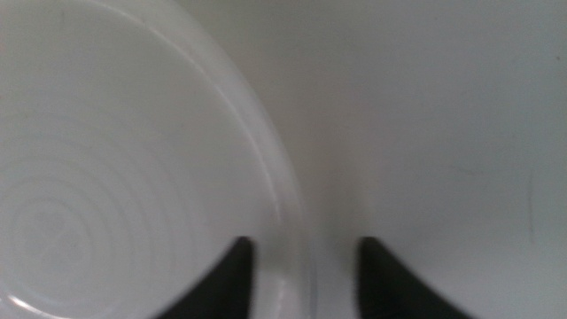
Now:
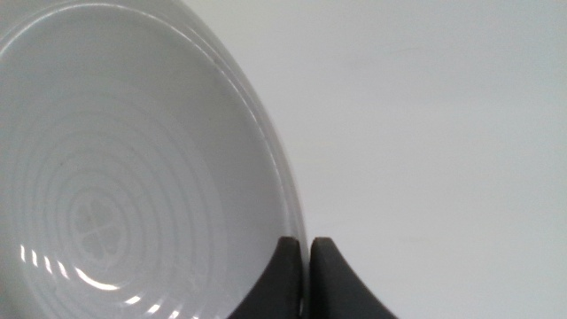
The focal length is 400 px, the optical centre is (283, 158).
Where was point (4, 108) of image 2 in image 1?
out of view
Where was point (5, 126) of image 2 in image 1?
out of view
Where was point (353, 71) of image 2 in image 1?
out of view
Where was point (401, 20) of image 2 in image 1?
out of view
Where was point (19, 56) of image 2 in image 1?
out of view
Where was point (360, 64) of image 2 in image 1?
out of view
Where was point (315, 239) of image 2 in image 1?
on the gripper
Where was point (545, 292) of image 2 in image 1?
out of view
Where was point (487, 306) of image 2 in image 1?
out of view
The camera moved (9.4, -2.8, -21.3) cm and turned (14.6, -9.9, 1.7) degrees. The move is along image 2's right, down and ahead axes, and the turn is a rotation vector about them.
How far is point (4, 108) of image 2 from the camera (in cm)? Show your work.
Match in image 1: out of view, so can't triangulate
Depth ≈ 15.1 cm
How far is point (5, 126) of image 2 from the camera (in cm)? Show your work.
Match in image 1: out of view, so can't triangulate
Depth ≈ 15.2 cm
